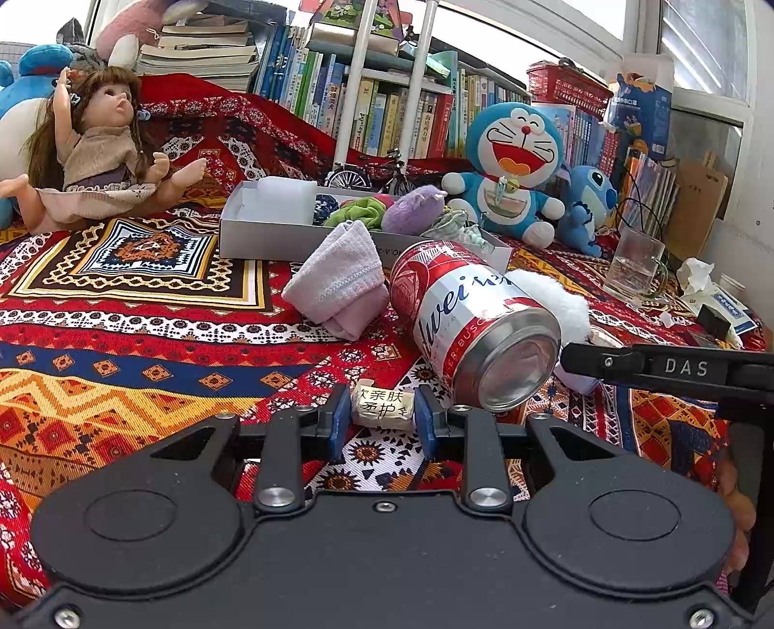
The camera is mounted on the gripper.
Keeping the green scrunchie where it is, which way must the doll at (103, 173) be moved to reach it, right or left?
right
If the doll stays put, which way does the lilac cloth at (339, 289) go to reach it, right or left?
left
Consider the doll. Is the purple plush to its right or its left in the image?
right
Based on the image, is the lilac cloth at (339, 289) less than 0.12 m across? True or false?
True
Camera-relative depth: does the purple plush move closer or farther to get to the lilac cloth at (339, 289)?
closer
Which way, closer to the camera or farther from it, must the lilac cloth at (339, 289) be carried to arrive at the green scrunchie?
farther
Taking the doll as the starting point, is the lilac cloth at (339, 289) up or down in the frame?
down
